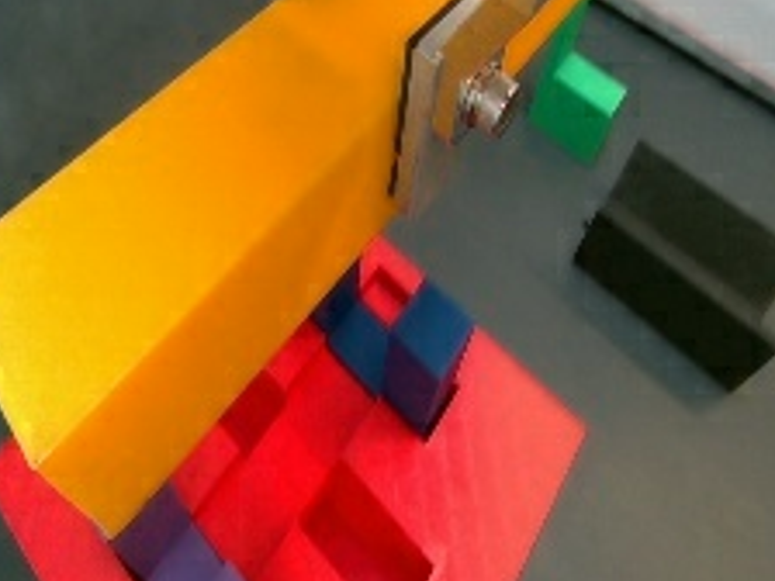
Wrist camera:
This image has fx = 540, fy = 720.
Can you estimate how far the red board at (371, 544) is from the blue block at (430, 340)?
11.3 cm

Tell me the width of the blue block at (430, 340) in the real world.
3.2 cm

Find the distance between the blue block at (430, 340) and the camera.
25.6 cm

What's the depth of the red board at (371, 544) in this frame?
31.0 cm

